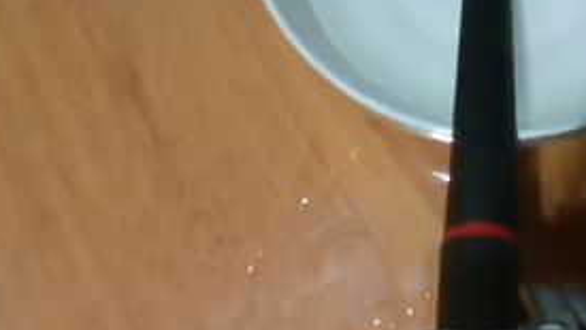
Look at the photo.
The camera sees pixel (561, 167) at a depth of 37.5 cm.
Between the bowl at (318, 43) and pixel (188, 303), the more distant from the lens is pixel (188, 303).
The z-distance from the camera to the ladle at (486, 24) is 30.9 cm.
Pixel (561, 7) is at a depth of 36.5 cm.
